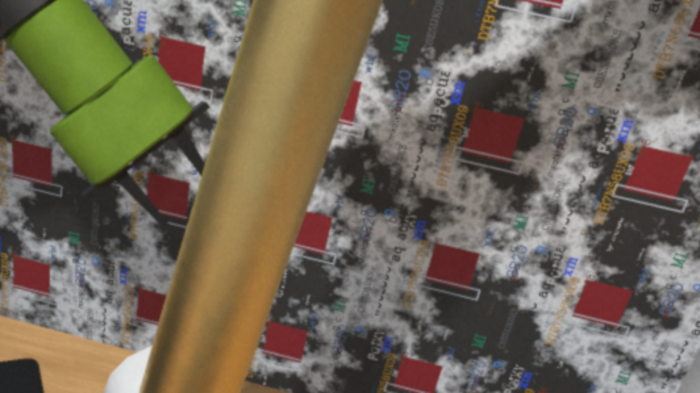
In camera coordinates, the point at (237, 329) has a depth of 18.1 inches.
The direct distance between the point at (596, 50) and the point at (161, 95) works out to 14.9 inches.
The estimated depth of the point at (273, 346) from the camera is 38.3 inches.
